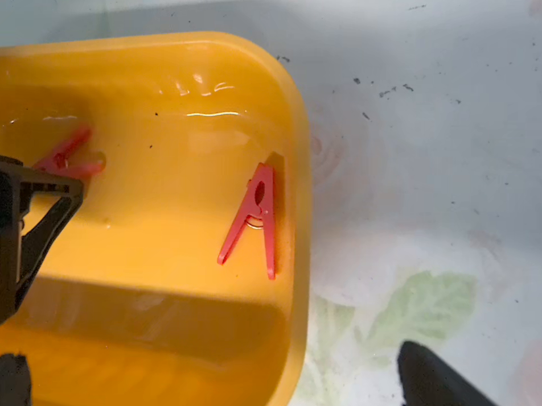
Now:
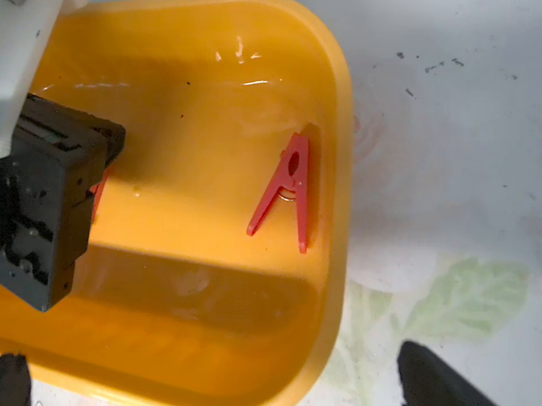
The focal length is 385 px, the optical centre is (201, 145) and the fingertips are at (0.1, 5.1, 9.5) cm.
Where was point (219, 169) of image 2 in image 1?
[188, 198]
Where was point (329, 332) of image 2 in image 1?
[298, 353]
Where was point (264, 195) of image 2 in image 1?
[233, 224]
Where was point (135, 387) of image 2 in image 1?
out of view
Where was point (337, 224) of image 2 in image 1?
[300, 248]
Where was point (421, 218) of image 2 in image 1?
[379, 234]
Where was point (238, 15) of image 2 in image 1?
[198, 53]
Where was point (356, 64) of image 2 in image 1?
[316, 91]
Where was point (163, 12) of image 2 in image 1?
[125, 52]
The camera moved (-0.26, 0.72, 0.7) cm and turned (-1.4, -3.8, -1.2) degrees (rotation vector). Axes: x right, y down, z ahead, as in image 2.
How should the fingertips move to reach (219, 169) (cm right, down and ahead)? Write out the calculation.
In image 1: (188, 198)
Lens distortion: small, but non-square pixels can throw off triangulation
Estimated depth ≈ 22.5 cm
Right of the camera = (x − centre x) × depth ÷ focal length = (219 − 201) × 22.5 ÷ 385 = 1.1 cm
Down from the camera = (y − centre y) × depth ÷ focal length = (169 − 145) × 22.5 ÷ 385 = 1.4 cm
From the fingertips = (right, down, depth) − fingertips = (1.1, 1.4, 22.5) − (0.1, 5.1, 9.5) = (1.0, -3.7, 13.0) cm
Would the fingertips close on that exact spot? no
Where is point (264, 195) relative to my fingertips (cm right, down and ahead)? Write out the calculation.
In image 1: (233, 224)
Lens distortion: small, but non-square pixels can throw off triangulation
Estimated depth ≈ 20.3 cm
Right of the camera = (x − centre x) × depth ÷ focal length = (264 − 201) × 20.3 ÷ 385 = 3.3 cm
Down from the camera = (y − centre y) × depth ÷ focal length = (195 − 145) × 20.3 ÷ 385 = 2.6 cm
From the fingertips = (right, down, depth) − fingertips = (3.3, 2.6, 20.3) − (0.1, 5.1, 9.5) = (3.2, -2.5, 10.8) cm
Would the fingertips close on that exact spot? no
